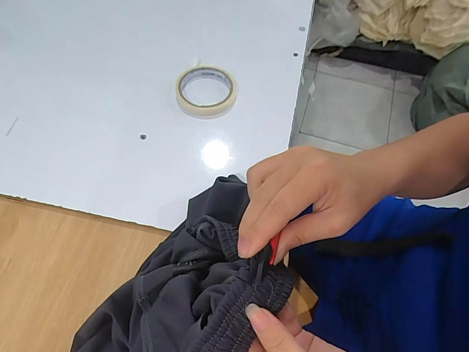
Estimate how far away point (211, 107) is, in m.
0.460
